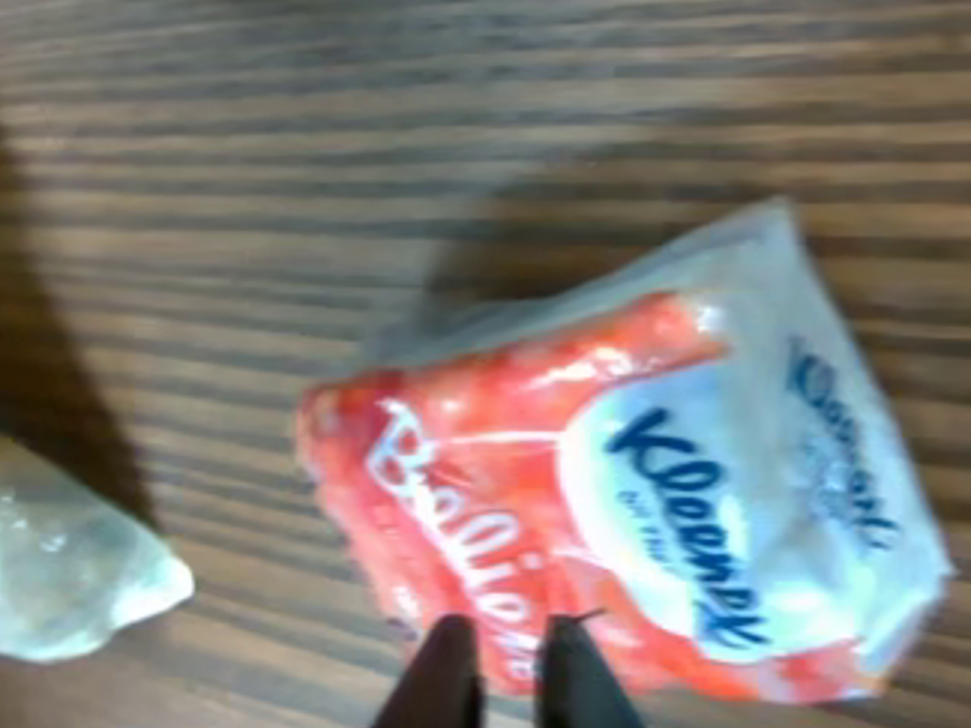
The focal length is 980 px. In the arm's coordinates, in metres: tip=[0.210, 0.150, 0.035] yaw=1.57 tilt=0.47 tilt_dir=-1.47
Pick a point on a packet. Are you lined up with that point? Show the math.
Packet: pixel (615, 453)
Spot straight below the gripper: (570, 565)
Offset right in the picture ~ 0.004 m
Offset up in the picture ~ 0.017 m
Picture right, in the arm's axes = (cos(yaw), sin(yaw)) = (cos(1.57), sin(1.57)) = (0.001, 1.000)
Picture up, in the arm's axes = (-sin(yaw), cos(yaw)) = (-1.000, 0.001)
Move = offset right * picture right + offset up * picture up = 0.004 * (0.001, 1.000) + 0.017 * (-1.000, 0.001) = (-0.017, 0.004) m
Target = tip + move = (0.210, 0.150) + (-0.017, 0.004) = (0.193, 0.154) m
Distance to move = sqrt((-0.017)**2 + 0.004**2) = 0.017 m
Lined up (within 0.02 m)? 0.017 < 0.02, so yes
